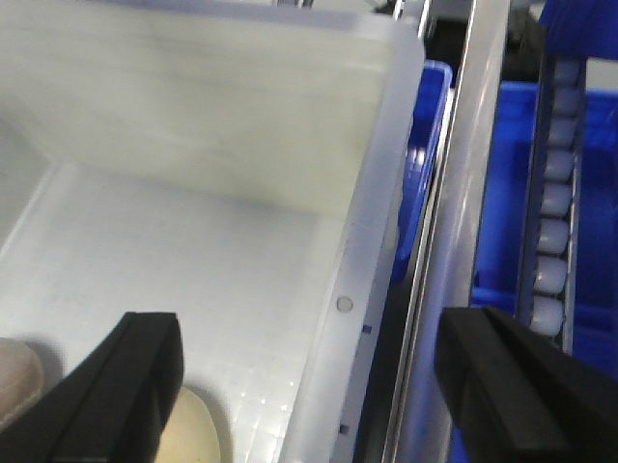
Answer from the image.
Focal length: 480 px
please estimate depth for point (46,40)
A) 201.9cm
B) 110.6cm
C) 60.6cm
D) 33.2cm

D)

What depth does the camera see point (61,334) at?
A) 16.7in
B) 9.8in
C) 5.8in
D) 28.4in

A)

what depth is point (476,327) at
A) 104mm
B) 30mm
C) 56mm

A)

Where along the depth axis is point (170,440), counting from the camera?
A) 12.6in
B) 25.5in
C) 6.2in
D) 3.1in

A)

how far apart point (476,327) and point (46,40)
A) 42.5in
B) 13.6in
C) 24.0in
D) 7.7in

B)

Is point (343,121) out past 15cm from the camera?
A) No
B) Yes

B)

